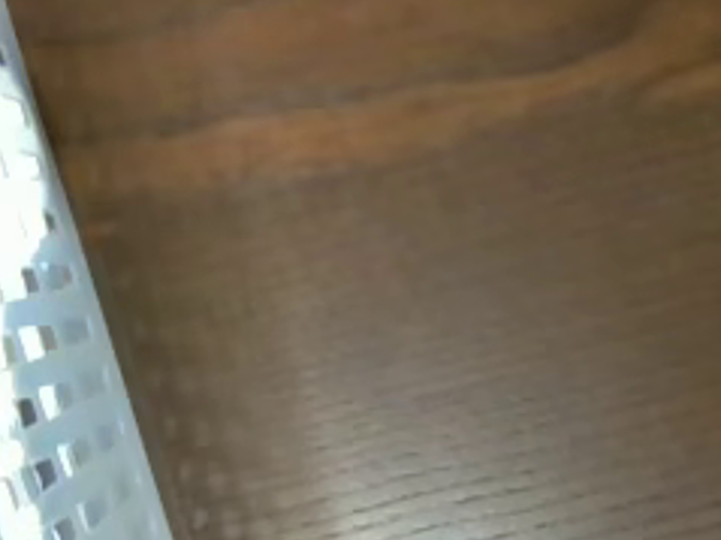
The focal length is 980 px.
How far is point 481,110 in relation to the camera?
0.25m

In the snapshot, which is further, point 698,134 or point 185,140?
point 185,140

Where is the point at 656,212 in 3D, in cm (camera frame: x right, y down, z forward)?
(7.6, -1.5, 24.6)

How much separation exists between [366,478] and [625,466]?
0.07m

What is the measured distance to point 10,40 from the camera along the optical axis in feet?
0.88

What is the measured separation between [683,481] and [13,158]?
18.4 cm

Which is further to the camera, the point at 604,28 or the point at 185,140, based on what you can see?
the point at 185,140

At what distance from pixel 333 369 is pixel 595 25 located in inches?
4.39

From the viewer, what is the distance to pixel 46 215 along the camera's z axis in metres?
0.26

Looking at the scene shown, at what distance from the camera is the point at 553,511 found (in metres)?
0.26

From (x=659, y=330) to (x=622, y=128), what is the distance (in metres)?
0.05

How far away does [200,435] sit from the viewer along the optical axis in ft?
0.89

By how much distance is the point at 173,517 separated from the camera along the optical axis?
275mm

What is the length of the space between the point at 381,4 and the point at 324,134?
0.116 ft

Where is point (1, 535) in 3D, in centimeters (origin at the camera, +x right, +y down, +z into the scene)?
(-6.5, 5.0, 19.2)

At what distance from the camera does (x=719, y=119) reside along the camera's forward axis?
241 millimetres

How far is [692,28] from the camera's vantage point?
0.24 meters

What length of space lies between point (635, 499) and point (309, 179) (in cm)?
12.0

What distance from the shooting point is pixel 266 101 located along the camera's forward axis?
26.2cm

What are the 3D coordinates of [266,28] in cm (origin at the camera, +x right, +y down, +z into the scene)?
(-2.2, -6.0, 26.0)
